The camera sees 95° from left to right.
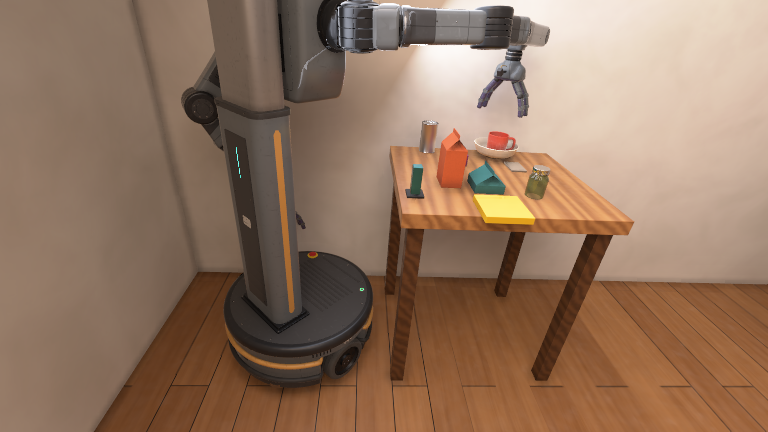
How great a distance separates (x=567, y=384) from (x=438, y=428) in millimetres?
594

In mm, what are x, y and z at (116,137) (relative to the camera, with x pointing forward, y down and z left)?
(1244, -275, 938)

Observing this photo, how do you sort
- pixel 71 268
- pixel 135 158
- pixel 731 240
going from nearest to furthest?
pixel 71 268
pixel 135 158
pixel 731 240

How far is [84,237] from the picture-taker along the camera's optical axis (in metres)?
1.115

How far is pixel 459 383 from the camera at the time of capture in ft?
4.688

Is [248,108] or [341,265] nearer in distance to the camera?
[248,108]

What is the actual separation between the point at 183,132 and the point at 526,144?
1536 mm

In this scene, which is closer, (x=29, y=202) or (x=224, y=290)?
(x=29, y=202)

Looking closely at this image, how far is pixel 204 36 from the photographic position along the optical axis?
1368 millimetres

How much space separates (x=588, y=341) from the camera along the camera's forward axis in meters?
1.665

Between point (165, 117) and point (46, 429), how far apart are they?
1.142 m

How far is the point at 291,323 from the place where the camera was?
1.297 m

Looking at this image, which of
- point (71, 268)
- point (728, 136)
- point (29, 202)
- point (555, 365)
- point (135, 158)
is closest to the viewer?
point (29, 202)

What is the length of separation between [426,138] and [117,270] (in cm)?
125.1

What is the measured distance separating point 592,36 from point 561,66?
0.149 metres

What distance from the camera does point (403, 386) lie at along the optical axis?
4.597 ft

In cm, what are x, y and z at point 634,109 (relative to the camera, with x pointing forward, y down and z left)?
(158.3, -47.5, -111.7)

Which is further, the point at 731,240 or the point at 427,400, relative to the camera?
the point at 731,240

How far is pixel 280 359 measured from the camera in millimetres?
1244

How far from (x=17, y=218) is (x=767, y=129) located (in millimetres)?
2848

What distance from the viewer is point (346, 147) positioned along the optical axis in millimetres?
1611

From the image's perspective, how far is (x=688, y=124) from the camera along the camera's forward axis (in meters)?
1.628

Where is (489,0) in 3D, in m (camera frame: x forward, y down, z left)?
(1.350, -0.820, -0.401)
